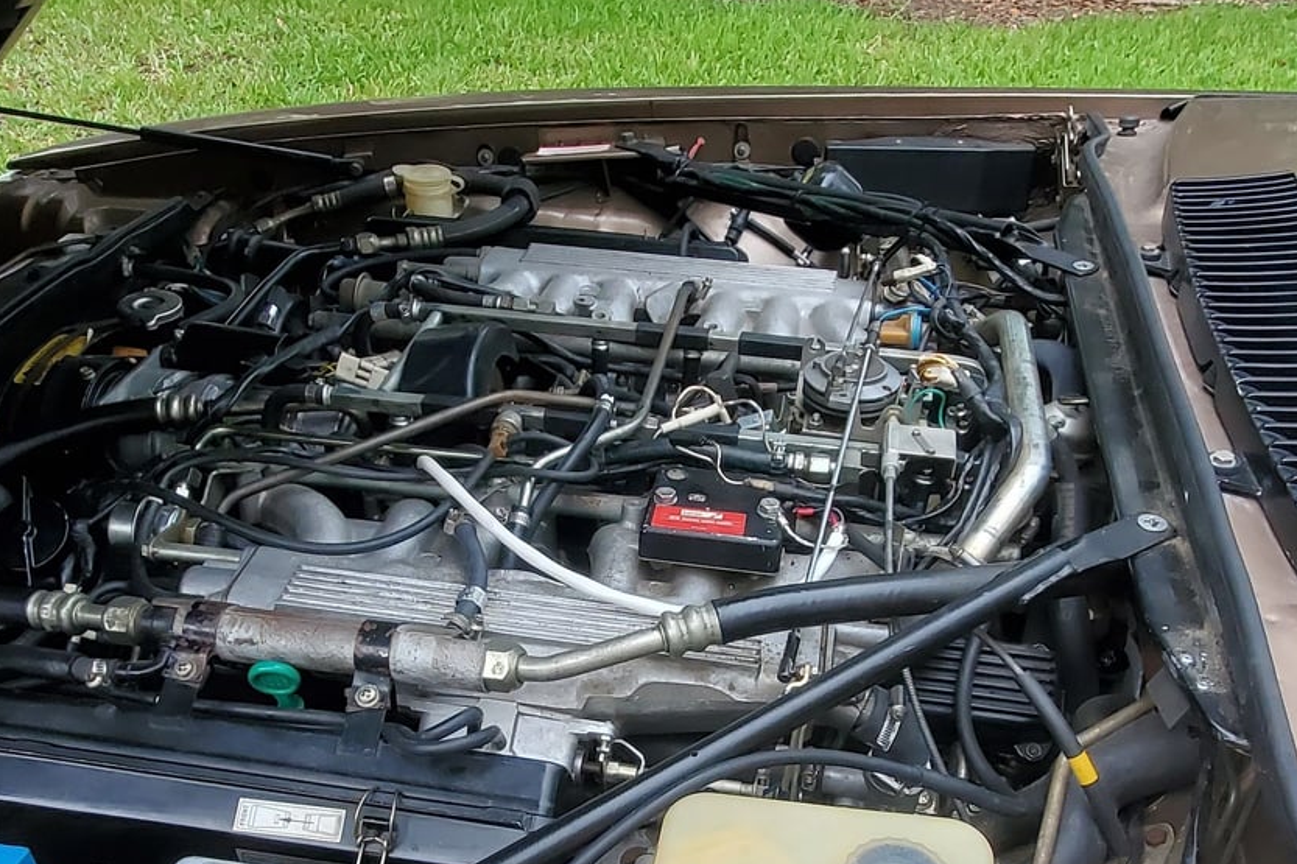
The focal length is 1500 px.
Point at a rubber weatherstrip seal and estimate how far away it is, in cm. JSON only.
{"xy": [1265, 738], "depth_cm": 96.3}
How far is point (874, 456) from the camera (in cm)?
144.8
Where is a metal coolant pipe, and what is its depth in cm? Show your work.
Position in the image: (1025, 442)
Opposite edges: (997, 551), (1019, 312)
Apparent span = √((1019 − 997)² + (551 − 312)²) = 240 px
True span ≈ 21.5 cm
Depth = focal length × true span / apparent span = 1500 × 21.5 / 240 = 134.4 cm
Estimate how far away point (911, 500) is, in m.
1.444
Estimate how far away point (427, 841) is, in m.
1.131
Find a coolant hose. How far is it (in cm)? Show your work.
Position in the image: (847, 598)
Opposite edges: (720, 620), (1006, 567)
Apparent span = √((1006 − 720)² + (620 − 567)²) = 291 px
True span ≈ 22.7 cm
Depth = focal length × true span / apparent span = 1500 × 22.7 / 291 = 117.0 cm
